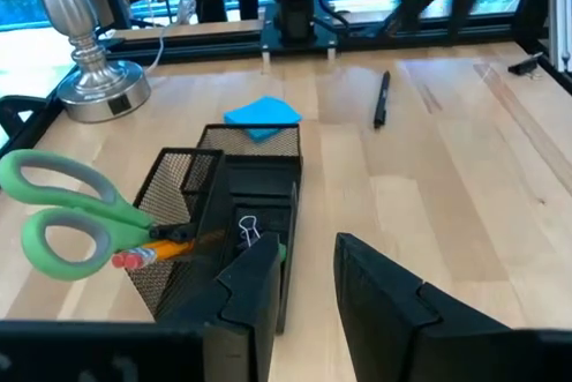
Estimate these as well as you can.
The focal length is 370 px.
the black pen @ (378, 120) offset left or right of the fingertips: Right 12.2 cm
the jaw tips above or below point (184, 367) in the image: Above
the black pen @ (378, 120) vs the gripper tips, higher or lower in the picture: Higher
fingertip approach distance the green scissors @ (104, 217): 10.4 cm
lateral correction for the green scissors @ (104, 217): Left
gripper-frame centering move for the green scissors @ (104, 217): Left 10.9 cm, down 3.6 cm
